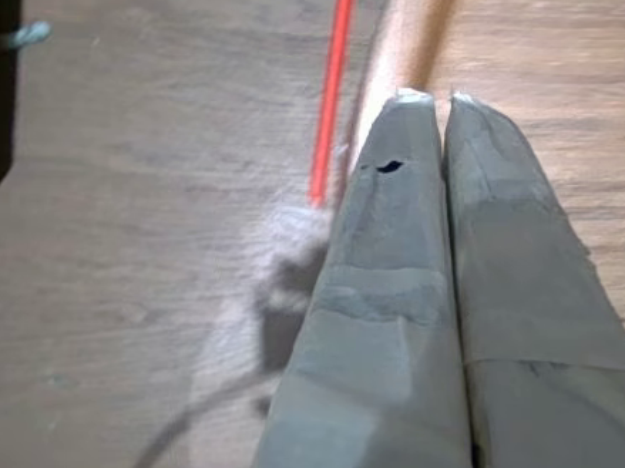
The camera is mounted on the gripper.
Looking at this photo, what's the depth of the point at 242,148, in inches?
~34.3 inches.
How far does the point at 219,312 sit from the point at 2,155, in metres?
~0.250 metres.
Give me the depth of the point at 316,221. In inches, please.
~33.9 inches.
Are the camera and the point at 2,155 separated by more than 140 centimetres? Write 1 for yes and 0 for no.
0
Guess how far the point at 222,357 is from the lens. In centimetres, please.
~85.5 centimetres.
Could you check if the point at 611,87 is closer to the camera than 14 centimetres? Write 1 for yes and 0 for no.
0
